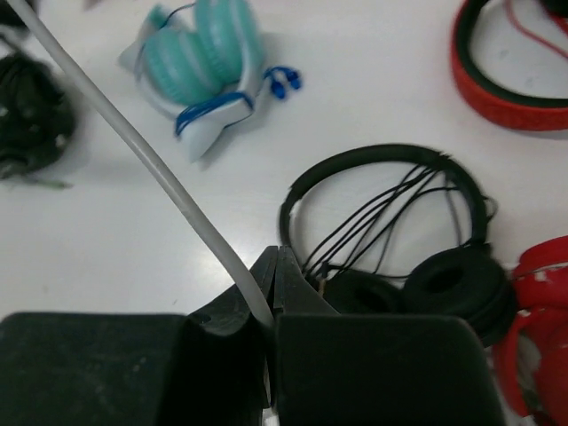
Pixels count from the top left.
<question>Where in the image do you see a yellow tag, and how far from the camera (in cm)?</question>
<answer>I don't see the yellow tag anywhere in the frame.</answer>
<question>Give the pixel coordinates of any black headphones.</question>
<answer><445, 282></answer>
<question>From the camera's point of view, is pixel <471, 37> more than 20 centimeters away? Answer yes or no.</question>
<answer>Yes.</answer>
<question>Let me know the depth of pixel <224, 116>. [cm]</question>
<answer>The z-distance from the camera to pixel <224, 116> is 33.9 centimeters.</answer>
